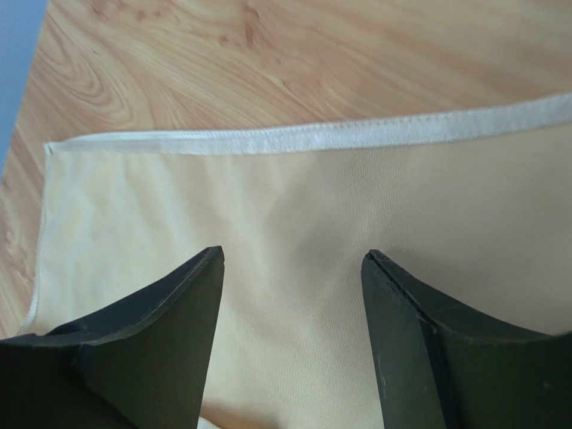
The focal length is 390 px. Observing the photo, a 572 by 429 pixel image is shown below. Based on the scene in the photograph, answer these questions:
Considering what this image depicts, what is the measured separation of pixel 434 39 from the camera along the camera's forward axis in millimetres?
146

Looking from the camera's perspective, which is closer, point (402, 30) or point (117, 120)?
point (402, 30)

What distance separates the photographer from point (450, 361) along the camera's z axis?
2.44 inches

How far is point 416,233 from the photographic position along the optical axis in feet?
0.484

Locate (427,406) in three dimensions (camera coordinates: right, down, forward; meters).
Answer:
(0.027, 0.037, 0.074)

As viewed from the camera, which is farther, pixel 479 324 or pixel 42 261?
pixel 42 261

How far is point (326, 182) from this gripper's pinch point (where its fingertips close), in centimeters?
4.3

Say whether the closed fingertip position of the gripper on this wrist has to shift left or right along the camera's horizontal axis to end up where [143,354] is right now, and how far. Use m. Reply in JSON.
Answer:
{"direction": "left", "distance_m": 0.029}

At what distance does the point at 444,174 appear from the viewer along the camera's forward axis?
0.142 m

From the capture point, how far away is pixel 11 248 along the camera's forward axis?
1.342 feet

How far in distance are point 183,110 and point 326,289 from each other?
0.145 meters

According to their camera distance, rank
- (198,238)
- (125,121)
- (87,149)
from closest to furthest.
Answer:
(198,238) < (125,121) < (87,149)

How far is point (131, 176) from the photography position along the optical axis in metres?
0.272

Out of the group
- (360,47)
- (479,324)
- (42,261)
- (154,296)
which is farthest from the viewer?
(42,261)

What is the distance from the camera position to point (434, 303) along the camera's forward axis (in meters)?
0.089

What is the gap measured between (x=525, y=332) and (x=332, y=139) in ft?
0.391

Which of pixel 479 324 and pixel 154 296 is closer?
pixel 479 324

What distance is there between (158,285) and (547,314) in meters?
0.120

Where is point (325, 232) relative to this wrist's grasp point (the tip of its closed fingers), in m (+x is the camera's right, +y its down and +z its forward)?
(0.016, -0.008, 0.023)

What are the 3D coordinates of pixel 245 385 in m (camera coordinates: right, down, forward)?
(-0.021, 0.088, 0.198)

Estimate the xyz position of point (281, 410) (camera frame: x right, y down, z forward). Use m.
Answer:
(-0.002, 0.094, 0.183)

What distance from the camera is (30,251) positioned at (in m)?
0.377

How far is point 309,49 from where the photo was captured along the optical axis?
182mm

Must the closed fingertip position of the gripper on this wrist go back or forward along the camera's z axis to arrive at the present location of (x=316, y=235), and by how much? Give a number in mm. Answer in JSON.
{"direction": "forward", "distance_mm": 26}

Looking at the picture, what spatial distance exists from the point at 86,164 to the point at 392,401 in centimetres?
29.9

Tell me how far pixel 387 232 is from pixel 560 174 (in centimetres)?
6.2

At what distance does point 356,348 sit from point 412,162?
0.080 metres
